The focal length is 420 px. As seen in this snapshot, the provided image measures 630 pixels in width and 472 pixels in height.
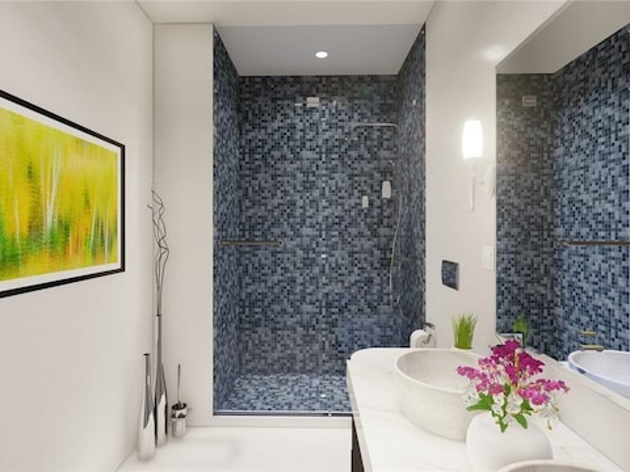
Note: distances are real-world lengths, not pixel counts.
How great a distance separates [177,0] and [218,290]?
70.3 inches

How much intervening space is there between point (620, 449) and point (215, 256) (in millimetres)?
2284

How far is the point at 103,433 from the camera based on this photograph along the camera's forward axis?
6.92 ft

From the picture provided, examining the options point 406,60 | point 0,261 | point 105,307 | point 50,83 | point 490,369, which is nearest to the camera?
point 490,369

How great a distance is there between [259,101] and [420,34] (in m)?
1.47

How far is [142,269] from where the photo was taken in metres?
2.55

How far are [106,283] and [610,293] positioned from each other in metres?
2.07

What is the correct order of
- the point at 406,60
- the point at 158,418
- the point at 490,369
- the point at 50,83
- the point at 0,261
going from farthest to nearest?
the point at 406,60 → the point at 158,418 → the point at 50,83 → the point at 0,261 → the point at 490,369

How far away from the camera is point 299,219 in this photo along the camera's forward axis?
3.71 metres

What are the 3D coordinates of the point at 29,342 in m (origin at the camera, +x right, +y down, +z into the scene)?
(-1.05, 0.39, 1.54)

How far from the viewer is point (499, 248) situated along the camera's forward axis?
5.36 feet

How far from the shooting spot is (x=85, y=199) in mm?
1905

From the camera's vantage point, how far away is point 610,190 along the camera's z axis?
1.02m

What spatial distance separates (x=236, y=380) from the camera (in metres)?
3.50

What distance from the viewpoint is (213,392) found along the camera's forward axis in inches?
109

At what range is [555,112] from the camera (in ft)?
4.21

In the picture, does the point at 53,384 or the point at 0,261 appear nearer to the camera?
the point at 0,261

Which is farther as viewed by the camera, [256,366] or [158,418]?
[256,366]

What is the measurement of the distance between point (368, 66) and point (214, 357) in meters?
2.50

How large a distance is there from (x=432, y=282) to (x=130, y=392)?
6.07 ft

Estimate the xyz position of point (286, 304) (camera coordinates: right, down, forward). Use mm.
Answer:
(-250, 606, 3727)

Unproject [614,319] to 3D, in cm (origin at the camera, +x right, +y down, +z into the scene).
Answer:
(72, 20, 103)

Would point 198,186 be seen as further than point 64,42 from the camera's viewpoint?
Yes
